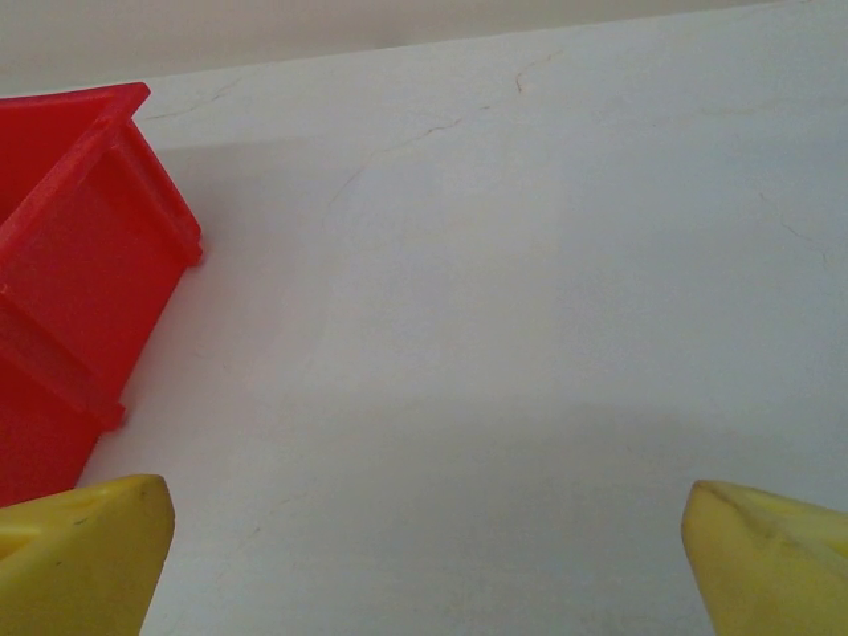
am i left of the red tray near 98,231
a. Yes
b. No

b

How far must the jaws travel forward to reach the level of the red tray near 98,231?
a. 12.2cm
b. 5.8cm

a

